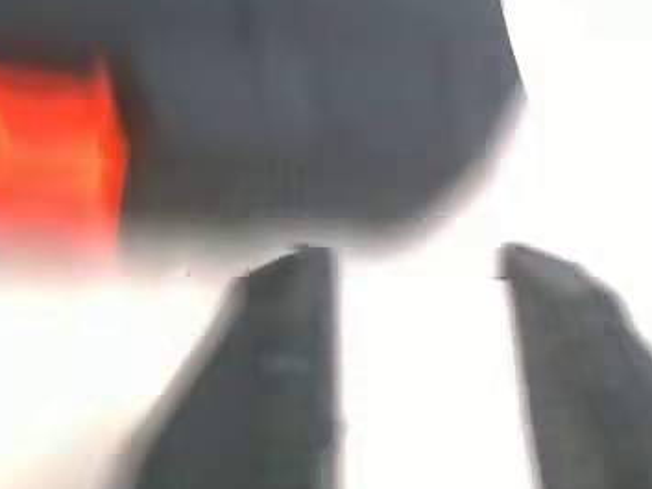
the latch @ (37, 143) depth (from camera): 6.0 inches
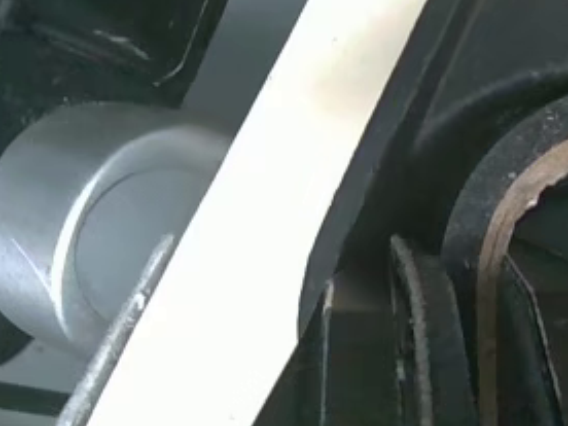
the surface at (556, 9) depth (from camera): 4.0 inches
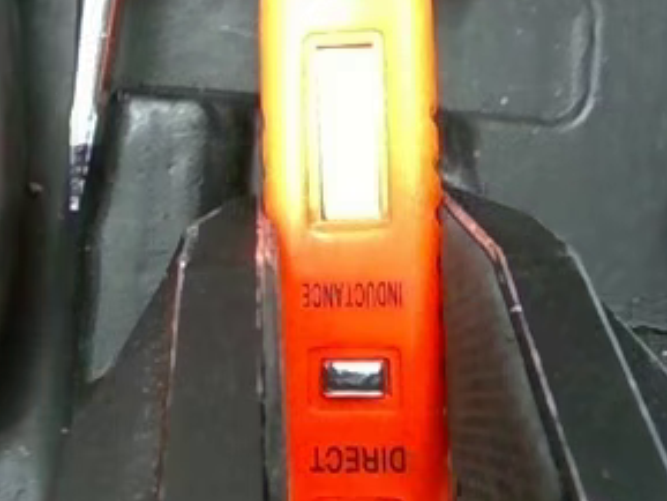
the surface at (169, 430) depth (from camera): 2.5 inches
